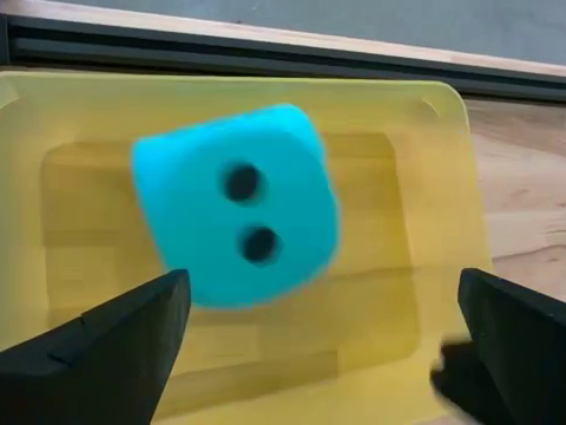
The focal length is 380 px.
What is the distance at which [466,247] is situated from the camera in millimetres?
237

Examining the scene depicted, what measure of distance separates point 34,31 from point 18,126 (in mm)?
58

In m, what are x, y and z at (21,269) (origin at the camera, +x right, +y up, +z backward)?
(-0.136, -0.030, -0.201)

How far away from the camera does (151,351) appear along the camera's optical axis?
0.08 meters

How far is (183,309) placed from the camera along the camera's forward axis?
102 mm

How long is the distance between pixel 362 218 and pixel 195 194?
0.15m

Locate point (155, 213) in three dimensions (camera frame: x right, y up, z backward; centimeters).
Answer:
(-5.1, 0.0, -15.4)

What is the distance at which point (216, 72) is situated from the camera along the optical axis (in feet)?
0.80

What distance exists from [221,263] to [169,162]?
0.156 feet

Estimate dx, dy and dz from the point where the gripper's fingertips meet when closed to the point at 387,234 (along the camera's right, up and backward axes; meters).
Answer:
(0.063, 0.004, -0.168)

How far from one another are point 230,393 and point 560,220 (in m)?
0.31

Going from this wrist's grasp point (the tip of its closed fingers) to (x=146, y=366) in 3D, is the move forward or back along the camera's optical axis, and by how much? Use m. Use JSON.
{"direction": "back", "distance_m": 0.027}

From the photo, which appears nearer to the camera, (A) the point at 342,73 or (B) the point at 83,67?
(B) the point at 83,67

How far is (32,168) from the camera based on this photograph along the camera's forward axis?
0.21m

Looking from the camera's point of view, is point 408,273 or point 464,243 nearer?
point 464,243

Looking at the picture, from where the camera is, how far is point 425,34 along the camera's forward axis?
1190mm

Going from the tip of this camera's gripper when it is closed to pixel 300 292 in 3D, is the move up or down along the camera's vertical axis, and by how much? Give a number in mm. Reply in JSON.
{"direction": "down", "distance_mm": 33}

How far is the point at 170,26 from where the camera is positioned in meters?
0.24

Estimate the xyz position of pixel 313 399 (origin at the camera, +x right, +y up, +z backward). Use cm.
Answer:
(2.0, -12.2, -24.6)

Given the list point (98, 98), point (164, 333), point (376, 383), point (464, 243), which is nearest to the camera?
point (164, 333)

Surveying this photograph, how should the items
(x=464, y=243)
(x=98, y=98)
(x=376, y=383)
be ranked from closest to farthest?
1. (x=98, y=98)
2. (x=464, y=243)
3. (x=376, y=383)

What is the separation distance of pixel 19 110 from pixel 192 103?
0.261ft

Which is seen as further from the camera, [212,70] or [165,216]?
[212,70]

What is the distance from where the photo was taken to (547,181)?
1.085 feet

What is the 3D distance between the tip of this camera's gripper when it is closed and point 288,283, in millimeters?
67

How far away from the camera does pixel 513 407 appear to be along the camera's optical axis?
3.31 inches

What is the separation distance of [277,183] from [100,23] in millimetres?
160
